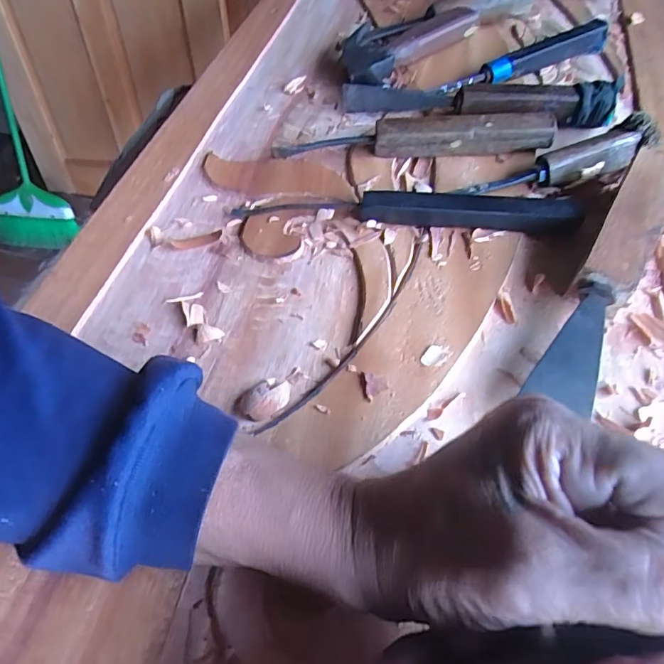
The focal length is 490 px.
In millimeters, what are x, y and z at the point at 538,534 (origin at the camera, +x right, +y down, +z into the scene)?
(59, 58, 139)

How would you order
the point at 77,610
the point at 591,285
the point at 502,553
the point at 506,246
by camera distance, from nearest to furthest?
the point at 502,553 < the point at 77,610 < the point at 591,285 < the point at 506,246

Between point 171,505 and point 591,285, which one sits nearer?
point 171,505

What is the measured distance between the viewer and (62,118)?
4.964 feet

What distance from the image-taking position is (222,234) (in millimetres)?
355

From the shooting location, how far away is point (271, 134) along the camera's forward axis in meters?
0.43

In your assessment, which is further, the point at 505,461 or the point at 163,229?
the point at 163,229

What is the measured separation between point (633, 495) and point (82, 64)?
1.69 m

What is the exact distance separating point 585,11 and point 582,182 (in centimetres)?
33.6

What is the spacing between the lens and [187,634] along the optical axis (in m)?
0.22

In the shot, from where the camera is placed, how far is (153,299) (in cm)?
32.5

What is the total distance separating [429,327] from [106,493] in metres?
0.20

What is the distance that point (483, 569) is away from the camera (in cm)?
14.2

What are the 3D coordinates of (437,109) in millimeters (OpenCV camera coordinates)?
(90, -190, 418)

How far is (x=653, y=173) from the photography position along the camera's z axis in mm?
325

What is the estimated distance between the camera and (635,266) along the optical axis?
28.6 centimetres

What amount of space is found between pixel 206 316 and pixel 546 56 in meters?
0.39

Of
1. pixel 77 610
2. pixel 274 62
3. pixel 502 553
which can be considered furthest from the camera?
pixel 274 62

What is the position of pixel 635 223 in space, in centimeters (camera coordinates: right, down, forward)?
(18.8, -6.7, 30.2)

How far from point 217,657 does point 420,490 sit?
0.12 m

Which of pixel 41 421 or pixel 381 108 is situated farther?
pixel 381 108

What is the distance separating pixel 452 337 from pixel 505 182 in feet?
0.48

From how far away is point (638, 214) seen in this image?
306mm
